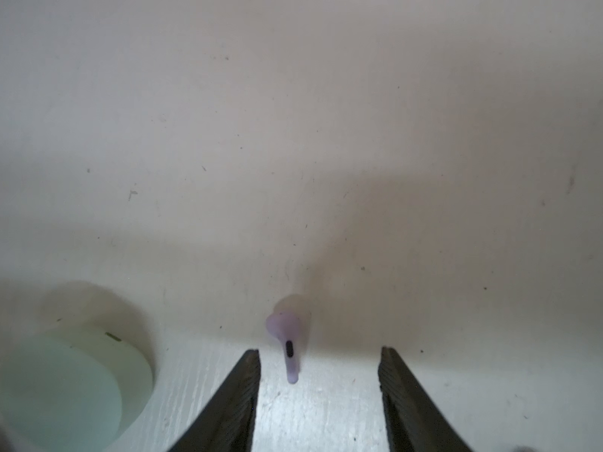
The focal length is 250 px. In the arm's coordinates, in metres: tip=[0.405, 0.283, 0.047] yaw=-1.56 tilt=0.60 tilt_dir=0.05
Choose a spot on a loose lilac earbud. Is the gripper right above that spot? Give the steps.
Loose lilac earbud: at (287, 338)
Going straight down, the gripper lands at: (319, 334)
Gap right in the picture ≈ -0.016 m
Gap up in the picture ≈ -0.002 m
Picture right, in the arm's axes = (cos(yaw), sin(yaw)) = (cos(-1.56), sin(-1.56)) = (0.011, -1.000)
Picture up, in the arm's axes = (-sin(yaw), cos(yaw)) = (1.000, 0.011)
Move = gap right * picture right + gap up * picture up = -0.016 * (0.011, -1.000) + (-0.002) * (1.000, 0.011) = (-0.002, 0.016) m
Target = tip + move = (0.405, 0.283) + (-0.002, 0.016) = (0.403, 0.299) m
Length of the move = sqrt((-0.002)^2 + 0.016^2) = 0.016 m
Lined up (within 0.02 m)? 0.016 < 0.02, so yes
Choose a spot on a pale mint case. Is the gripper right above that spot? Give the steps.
Pale mint case: at (66, 384)
Going straight down, the gripper lands at: (319, 334)
Gap right in the picture ≈ -0.106 m
Gap up in the picture ≈ -0.012 m
Picture right, in the arm's axes = (cos(yaw), sin(yaw)) = (cos(-1.56), sin(-1.56)) = (0.011, -1.000)
Picture up, in the arm's axes = (-sin(yaw), cos(yaw)) = (1.000, 0.011)
Move = gap right * picture right + gap up * picture up = -0.106 * (0.011, -1.000) + (-0.012) * (1.000, 0.011) = (-0.013, 0.106) m
Target = tip + move = (0.405, 0.283) + (-0.013, 0.106) = (0.392, 0.389) m
Length of the move = sqrt((-0.013)^2 + 0.106^2) = 0.107 m
Lined up (within 0.02 m)? 0.107 >= 0.02, so no
